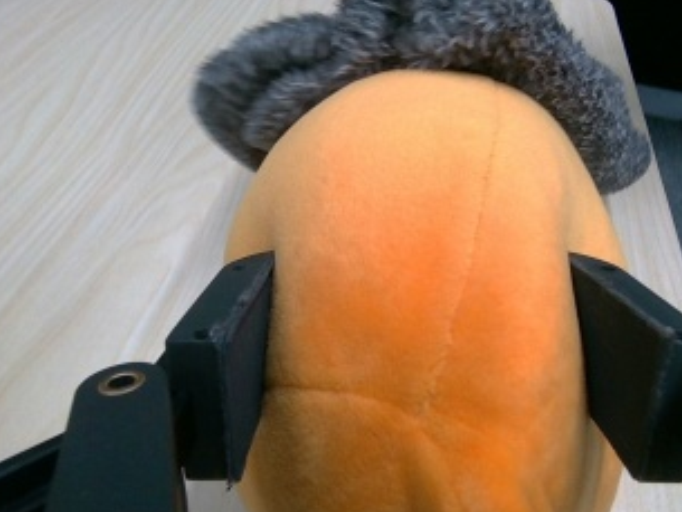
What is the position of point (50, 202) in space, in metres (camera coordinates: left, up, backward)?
(0.147, 0.027, -0.255)

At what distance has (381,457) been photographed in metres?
0.077

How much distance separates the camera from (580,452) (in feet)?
0.261

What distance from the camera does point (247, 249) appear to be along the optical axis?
0.111 m

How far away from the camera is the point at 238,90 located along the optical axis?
15.3 cm

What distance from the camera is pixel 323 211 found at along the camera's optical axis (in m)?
0.089

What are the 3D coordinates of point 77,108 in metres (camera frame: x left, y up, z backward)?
(0.162, 0.091, -0.309)

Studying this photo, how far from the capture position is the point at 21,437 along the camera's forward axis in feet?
0.583

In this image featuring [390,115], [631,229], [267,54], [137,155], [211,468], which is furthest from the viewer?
[137,155]

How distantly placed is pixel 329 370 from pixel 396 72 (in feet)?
0.220

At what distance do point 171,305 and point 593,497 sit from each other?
0.568 ft

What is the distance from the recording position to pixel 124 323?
0.205 m

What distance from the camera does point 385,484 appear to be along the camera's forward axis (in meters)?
0.075

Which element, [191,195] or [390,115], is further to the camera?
[191,195]

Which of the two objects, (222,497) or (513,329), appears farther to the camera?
(222,497)

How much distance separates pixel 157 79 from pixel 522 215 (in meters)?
0.306

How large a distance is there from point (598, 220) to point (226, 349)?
88mm

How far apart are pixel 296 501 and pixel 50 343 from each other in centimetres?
16.2

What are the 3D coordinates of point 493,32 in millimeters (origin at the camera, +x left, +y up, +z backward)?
(-35, 51, -107)

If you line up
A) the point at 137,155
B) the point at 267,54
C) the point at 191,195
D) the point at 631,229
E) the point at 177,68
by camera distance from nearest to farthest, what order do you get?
the point at 267,54 → the point at 631,229 → the point at 191,195 → the point at 137,155 → the point at 177,68

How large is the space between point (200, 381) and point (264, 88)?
0.105 metres

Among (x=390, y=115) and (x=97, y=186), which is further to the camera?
(x=97, y=186)

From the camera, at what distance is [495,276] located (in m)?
0.079
